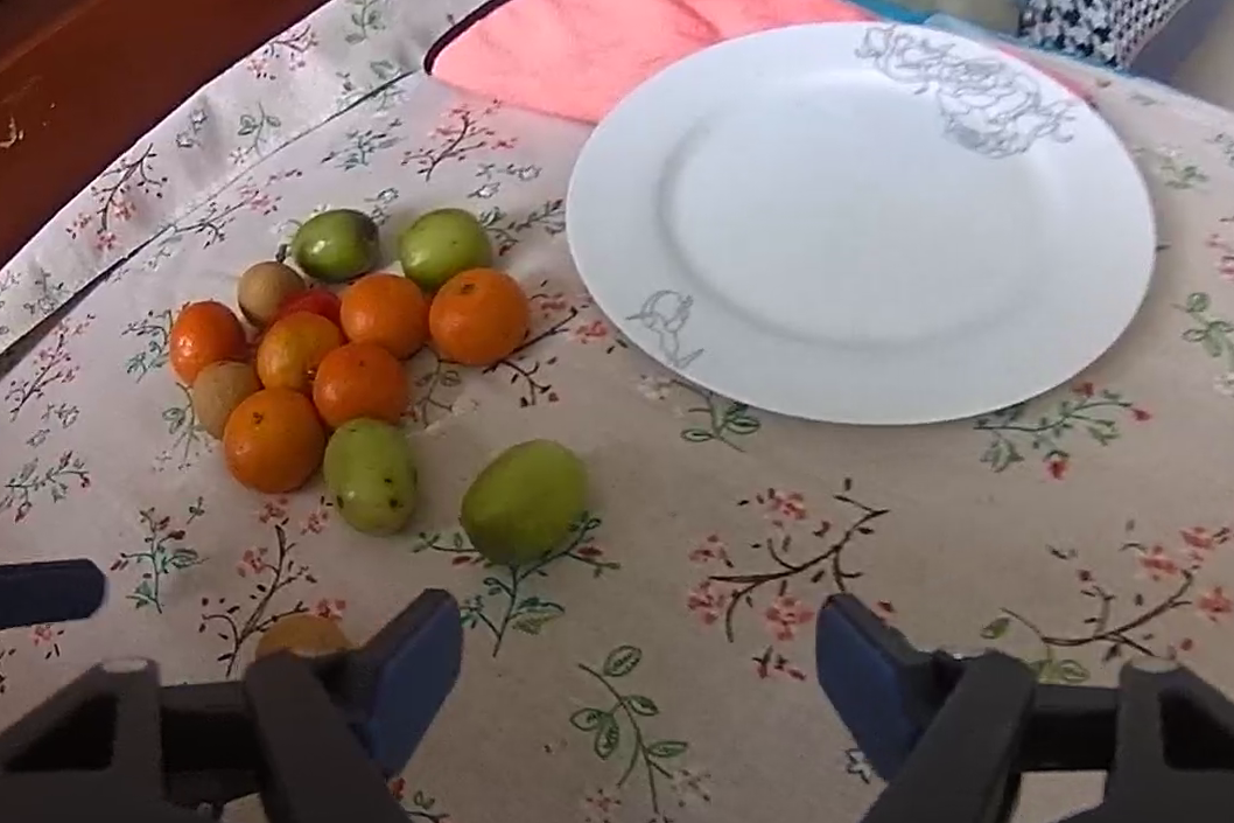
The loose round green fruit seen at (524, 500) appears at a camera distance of 22.1 centimetres.
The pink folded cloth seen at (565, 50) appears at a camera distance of 37.3 centimetres.
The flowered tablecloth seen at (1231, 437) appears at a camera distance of 21.9 centimetres.
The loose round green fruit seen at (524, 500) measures 3.6 centimetres across.
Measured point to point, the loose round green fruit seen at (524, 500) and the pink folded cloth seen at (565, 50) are 24.0 centimetres apart.
